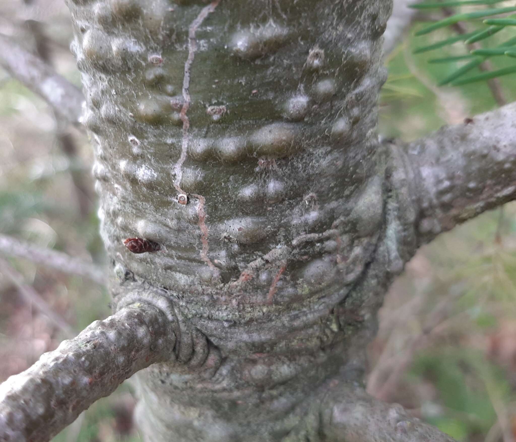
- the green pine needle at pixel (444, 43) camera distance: 16 centimetres.
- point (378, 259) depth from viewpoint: 14 centimetres.
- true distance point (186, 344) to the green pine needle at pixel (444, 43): 10 centimetres.
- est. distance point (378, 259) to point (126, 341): 6 centimetres.
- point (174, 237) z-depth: 13 centimetres.
